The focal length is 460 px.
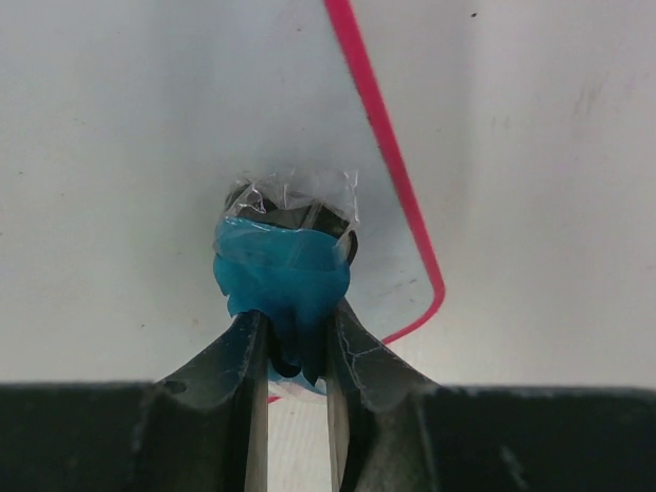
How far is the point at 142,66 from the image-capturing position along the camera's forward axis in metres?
0.280

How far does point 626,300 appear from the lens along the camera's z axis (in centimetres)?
26.7

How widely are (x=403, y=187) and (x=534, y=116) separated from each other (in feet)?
0.283

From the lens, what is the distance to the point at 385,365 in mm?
87

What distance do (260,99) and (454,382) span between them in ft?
0.666

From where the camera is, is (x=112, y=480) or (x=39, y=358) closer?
(x=112, y=480)

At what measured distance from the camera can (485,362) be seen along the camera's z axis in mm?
268

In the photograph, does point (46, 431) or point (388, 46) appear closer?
point (46, 431)

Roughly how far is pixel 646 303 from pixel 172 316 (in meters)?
0.275

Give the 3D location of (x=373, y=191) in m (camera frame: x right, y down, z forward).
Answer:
(0.027, -0.032, 0.273)

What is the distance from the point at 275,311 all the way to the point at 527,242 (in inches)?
7.82

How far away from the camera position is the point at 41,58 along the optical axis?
28.2 cm

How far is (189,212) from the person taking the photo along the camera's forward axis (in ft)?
0.904

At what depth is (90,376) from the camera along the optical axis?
0.898 feet

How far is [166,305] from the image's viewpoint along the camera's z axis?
274mm

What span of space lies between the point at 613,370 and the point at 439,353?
9.7 centimetres

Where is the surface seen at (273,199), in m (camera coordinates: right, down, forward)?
(-0.015, -0.013, 0.125)

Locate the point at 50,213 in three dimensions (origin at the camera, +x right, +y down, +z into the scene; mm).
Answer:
(-175, -20, 278)

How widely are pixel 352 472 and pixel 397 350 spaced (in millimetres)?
216

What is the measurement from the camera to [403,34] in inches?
10.84
